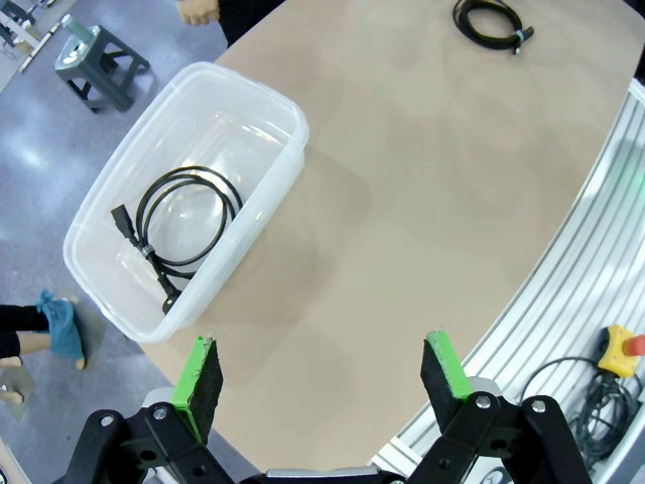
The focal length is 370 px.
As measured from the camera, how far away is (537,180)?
45.6 cm

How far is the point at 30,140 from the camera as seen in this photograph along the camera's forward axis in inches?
70.81

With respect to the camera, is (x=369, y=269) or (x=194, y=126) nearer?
(x=369, y=269)

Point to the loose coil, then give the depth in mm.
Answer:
[493,22], 510 mm

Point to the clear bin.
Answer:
[273,112]

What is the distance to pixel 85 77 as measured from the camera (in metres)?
1.34

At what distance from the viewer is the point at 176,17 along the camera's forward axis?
5.705ft

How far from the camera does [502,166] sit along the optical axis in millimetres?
467

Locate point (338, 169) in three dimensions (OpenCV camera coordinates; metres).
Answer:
(0.023, -0.110, 0.497)

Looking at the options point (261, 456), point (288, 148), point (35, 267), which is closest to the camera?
point (288, 148)

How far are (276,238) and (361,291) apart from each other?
0.13m

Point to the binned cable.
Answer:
(182,227)

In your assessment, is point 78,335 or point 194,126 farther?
point 78,335

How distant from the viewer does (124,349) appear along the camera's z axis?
1.44 meters

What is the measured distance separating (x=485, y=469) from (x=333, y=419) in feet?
0.90

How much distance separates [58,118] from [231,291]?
2.18m

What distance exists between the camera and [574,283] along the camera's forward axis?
1.826 ft

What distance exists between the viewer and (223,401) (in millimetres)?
462

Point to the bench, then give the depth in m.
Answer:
[433,182], 0.476 m

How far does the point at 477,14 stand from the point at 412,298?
0.51 m

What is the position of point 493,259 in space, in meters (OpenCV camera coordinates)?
(0.228, 0.014, 0.448)
